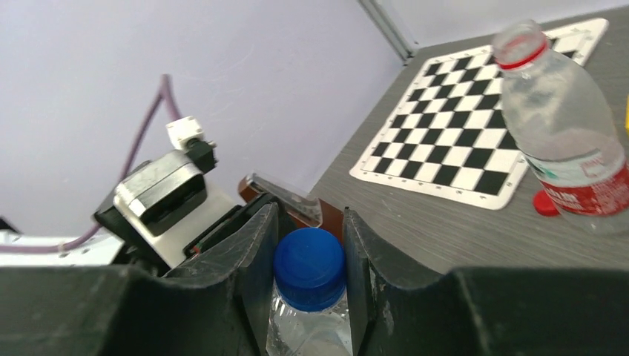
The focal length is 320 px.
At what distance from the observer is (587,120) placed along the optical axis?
8.72 inches

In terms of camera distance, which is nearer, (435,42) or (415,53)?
(435,42)

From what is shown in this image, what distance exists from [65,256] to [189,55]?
47.9cm

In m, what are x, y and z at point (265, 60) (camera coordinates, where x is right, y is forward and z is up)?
(-0.116, 0.732, 0.271)

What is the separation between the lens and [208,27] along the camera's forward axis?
66.8 cm

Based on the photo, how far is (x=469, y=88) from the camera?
1.881 ft

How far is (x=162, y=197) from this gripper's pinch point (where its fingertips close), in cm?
8.2

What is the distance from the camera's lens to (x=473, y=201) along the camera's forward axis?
42.9 cm

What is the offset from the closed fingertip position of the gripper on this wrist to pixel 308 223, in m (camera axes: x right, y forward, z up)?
(-0.010, 0.379, -0.056)

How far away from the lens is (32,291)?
0.105ft

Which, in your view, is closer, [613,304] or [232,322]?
[613,304]

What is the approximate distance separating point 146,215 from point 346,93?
2.378ft

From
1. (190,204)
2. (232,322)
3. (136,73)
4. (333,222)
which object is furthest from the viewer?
(136,73)

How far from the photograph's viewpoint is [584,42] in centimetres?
45.5

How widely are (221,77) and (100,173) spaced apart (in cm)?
31.5

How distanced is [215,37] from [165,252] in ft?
1.975

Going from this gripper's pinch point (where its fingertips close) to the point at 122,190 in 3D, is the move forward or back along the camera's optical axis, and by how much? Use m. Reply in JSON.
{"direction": "forward", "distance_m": 0.022}

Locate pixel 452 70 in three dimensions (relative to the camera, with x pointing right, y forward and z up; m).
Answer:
(0.276, 0.650, 0.222)

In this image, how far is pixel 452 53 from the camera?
2.220 feet

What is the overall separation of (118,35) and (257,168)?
0.382m

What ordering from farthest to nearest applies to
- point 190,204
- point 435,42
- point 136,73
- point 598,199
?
point 435,42
point 136,73
point 598,199
point 190,204

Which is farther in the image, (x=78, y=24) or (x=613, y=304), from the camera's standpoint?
(x=78, y=24)

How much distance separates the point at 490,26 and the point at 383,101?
26.0 centimetres

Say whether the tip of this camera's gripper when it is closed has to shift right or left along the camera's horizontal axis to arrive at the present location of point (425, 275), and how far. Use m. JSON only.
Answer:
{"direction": "right", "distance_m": 0.028}

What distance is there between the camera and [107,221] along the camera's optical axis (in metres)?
0.248

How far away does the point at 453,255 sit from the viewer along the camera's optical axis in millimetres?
403

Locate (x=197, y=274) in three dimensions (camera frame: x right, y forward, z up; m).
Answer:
(-0.027, 0.073, -0.022)
